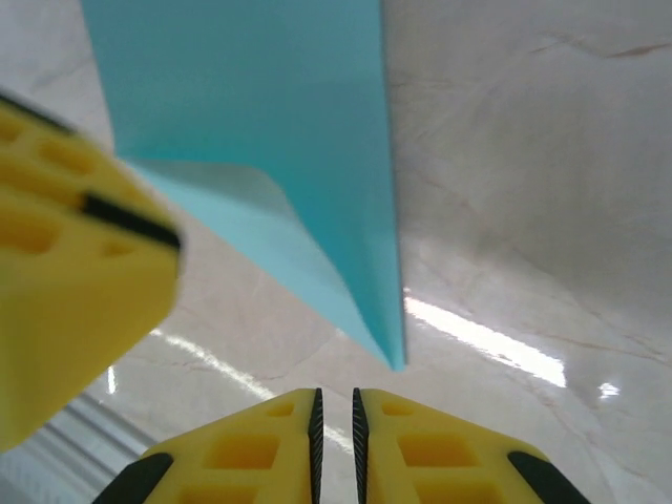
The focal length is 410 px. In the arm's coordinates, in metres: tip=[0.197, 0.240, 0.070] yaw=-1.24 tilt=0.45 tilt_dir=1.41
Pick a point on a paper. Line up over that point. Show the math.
Paper: at (269, 86)
Where the gripper would land: (405, 310)
Gap right in the picture ~ -0.051 m
Gap up in the picture ~ 0.079 m
Picture right, in the arm's axes = (cos(yaw), sin(yaw)) = (cos(-1.24), sin(-1.24)) = (0.325, -0.946)
Picture up, in the arm's axes = (-sin(yaw), cos(yaw)) = (0.946, 0.325)
Move = gap right * picture right + gap up * picture up = -0.051 * (0.325, -0.946) + 0.079 * (0.946, 0.325) = (0.058, 0.074) m
New position = tip + move = (0.197, 0.240) + (0.058, 0.074) = (0.255, 0.314) m
Distance to move = sqrt(0.058**2 + 0.074**2) = 0.094 m
Lined up before the move (within 0.02 m)? 0.094 >= 0.02, so no
